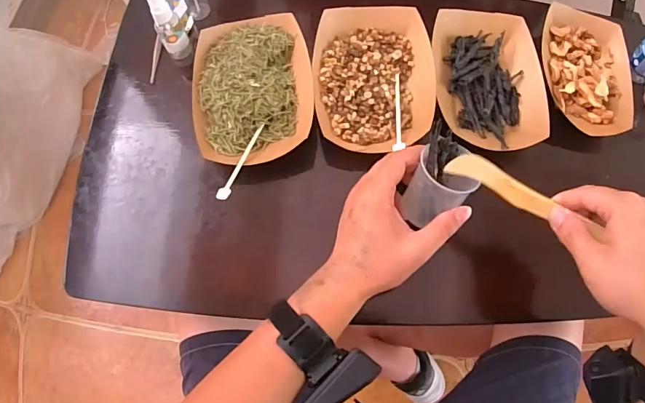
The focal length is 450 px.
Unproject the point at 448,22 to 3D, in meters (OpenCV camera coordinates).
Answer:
(0.133, -0.194, 0.441)

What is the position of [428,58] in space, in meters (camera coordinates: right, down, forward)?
(0.108, -0.148, 0.436)

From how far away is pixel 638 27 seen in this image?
49.4cm

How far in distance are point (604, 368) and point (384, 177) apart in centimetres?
22.8

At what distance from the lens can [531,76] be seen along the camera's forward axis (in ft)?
1.43

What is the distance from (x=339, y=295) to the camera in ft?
1.18

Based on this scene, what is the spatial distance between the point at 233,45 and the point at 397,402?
80.1cm

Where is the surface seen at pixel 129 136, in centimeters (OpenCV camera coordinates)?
(-21.2, -7.0, 45.5)

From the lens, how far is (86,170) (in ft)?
1.48

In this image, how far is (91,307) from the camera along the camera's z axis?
996 millimetres

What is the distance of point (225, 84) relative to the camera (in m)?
0.43

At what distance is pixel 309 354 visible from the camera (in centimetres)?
33.8

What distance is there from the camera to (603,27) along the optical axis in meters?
0.44

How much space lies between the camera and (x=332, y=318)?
1.175 ft
